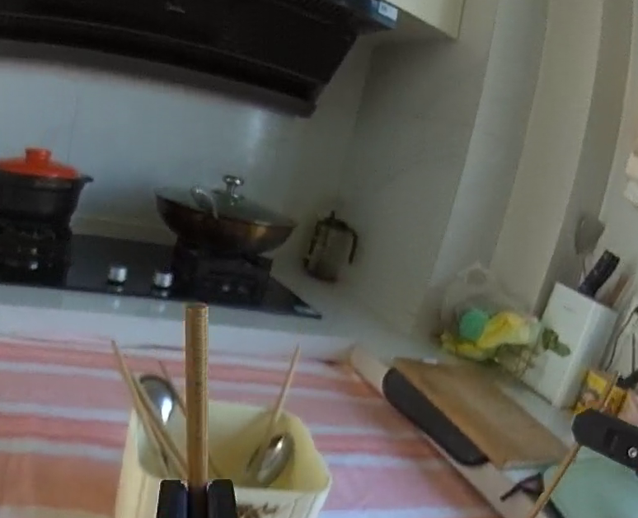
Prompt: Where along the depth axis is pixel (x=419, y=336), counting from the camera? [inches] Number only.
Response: 46.7

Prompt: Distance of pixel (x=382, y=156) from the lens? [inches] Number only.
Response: 54.7

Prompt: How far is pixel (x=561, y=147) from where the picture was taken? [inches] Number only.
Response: 43.5

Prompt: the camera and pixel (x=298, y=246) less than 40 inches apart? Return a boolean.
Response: False

